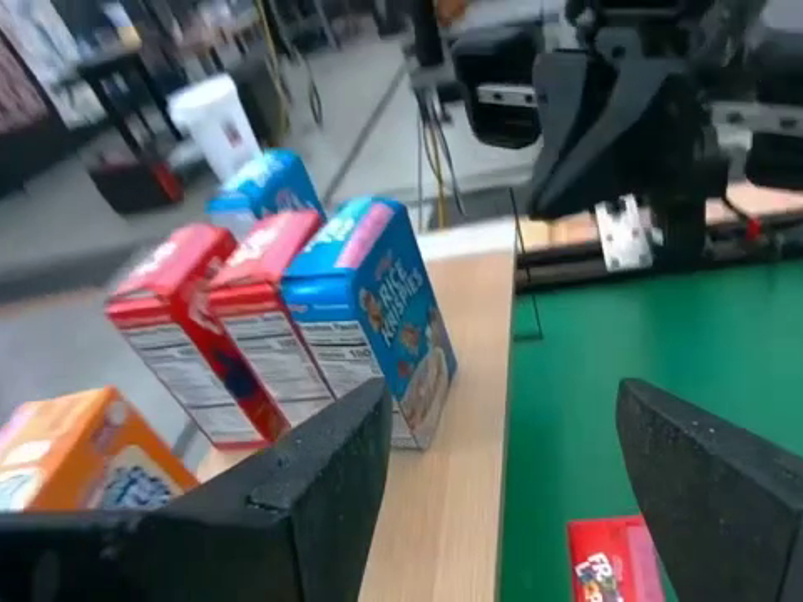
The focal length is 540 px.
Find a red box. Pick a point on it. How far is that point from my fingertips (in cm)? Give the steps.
Where the fingertips would meet: pixel (506, 401), depth ≈ 11.0 cm
Red box: pixel (168, 325), depth ≈ 27.9 cm
Ahead = object depth − fingertip depth = 27.9 − 11.0 = 16.9 cm
Right of the fingertips ≈ -16.0 cm
Down from the fingertips ≈ -0.9 cm
Straight-line distance = √(ahead² + right² + down²) = √(16.9² + (-16.0)² + (-0.9)²) = 23.3 cm
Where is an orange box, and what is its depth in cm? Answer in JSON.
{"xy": [77, 457], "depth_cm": 19.8}
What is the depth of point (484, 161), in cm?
300.7
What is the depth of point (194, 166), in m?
3.689
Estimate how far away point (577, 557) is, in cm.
26.4
